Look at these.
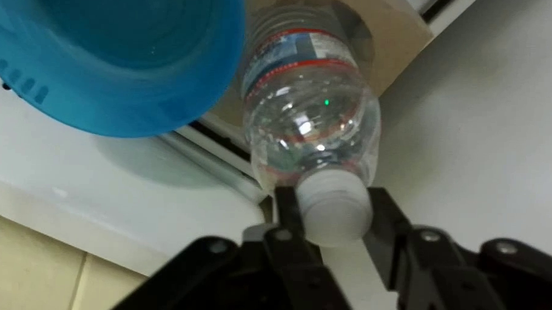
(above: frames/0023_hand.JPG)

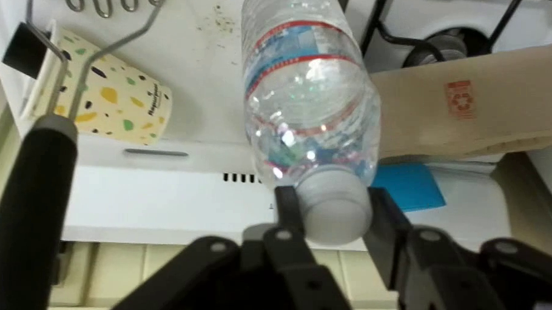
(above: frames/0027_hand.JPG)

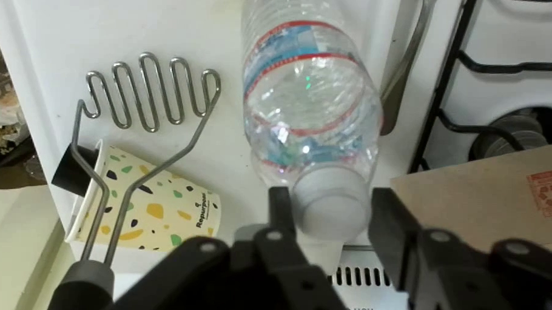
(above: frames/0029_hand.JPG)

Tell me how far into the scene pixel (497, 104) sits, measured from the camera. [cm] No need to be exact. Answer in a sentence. In camera coordinates, pixel (497, 104) has a depth of 43 centimetres.
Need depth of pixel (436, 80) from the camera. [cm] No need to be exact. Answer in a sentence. The depth of pixel (436, 80) is 41 centimetres.
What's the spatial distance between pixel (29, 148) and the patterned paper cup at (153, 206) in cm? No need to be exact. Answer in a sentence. The real-world distance between pixel (29, 148) and the patterned paper cup at (153, 206) is approximately 36 centimetres.
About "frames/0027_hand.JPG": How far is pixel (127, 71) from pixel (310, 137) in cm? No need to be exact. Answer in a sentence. The Euclidean distance from pixel (127, 71) to pixel (310, 137) measures 24 centimetres.
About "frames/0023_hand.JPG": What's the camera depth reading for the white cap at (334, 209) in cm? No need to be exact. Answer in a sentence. In camera coordinates, the white cap at (334, 209) has a depth of 16 centimetres.
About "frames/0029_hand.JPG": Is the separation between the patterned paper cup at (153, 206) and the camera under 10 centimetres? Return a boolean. False
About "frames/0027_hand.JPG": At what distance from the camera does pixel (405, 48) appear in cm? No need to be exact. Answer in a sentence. Measured from the camera, pixel (405, 48) is 48 centimetres away.
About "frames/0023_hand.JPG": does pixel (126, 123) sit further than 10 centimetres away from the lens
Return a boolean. True
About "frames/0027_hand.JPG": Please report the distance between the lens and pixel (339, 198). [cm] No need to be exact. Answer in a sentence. The camera sees pixel (339, 198) at a depth of 16 centimetres.
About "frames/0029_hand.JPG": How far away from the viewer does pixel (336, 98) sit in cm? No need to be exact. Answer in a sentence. The distance from the camera to pixel (336, 98) is 19 centimetres.
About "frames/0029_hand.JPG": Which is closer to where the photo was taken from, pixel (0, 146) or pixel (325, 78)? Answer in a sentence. Of the two, pixel (0, 146) and pixel (325, 78), the one nearest the camera is pixel (325, 78).
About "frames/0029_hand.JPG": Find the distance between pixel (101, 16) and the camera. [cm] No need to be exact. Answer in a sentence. Pixel (101, 16) has a depth from the camera of 31 centimetres.
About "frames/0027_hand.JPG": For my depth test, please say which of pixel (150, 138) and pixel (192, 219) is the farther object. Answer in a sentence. Of the pair pixel (150, 138) and pixel (192, 219), the one farther out is pixel (192, 219).
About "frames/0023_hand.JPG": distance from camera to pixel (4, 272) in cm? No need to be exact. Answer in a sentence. Along the camera's viewing axis, pixel (4, 272) is 28 centimetres out.
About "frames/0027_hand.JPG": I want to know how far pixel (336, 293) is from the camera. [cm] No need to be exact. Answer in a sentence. Looking through the camera, pixel (336, 293) is about 9 centimetres away.
